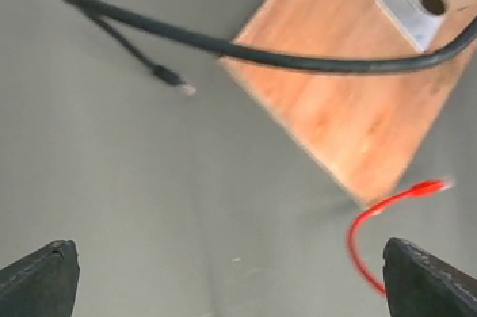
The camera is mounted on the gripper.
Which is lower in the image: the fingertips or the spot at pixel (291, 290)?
the spot at pixel (291, 290)

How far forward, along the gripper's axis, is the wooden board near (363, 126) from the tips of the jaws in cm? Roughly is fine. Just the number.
30

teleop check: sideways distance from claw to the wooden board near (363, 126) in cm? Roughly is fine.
right: 13

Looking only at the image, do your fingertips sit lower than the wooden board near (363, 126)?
yes

